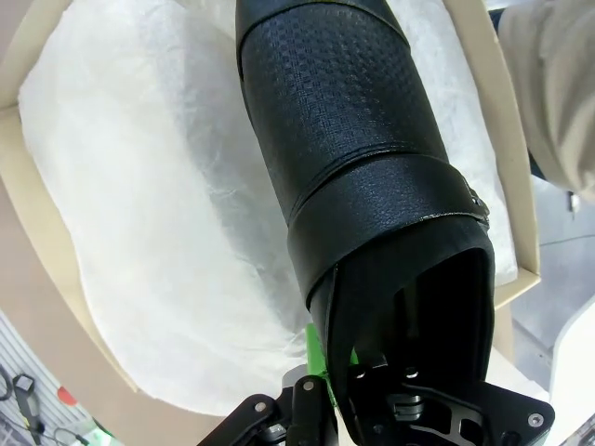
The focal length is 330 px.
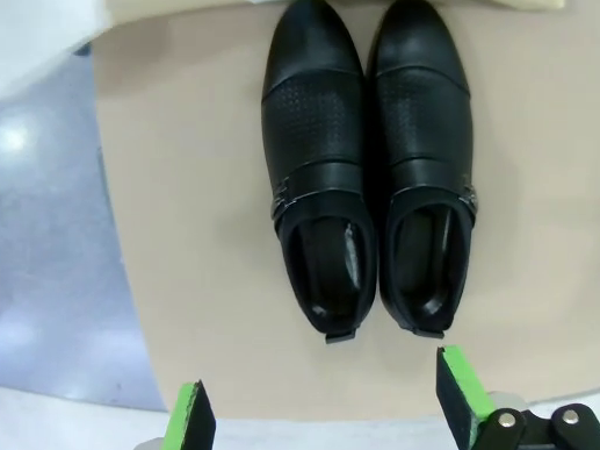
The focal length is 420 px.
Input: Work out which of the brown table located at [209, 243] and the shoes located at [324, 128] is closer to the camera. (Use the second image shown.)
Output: The shoes
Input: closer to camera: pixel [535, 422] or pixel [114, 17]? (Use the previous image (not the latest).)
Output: Pixel [535, 422]
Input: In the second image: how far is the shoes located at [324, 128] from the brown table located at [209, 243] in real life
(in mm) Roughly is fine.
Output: Approximately 172 mm
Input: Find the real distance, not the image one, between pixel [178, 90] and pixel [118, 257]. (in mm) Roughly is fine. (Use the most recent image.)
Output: Approximately 1151 mm
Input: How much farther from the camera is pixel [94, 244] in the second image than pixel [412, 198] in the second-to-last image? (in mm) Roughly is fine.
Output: 1270 mm
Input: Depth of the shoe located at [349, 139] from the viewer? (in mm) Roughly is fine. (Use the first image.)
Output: Approximately 99 mm
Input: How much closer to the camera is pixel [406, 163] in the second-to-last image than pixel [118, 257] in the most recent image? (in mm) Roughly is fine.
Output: 1268 mm
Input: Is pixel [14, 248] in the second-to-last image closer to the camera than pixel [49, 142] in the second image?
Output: Yes
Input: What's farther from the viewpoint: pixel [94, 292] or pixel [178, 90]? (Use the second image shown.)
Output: Pixel [94, 292]
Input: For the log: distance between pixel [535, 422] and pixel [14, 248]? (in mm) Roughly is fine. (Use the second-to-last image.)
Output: Approximately 465 mm
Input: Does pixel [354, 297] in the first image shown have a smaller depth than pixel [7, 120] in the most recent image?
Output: Yes
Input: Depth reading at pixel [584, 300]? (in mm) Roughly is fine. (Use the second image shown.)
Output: Approximately 392 mm
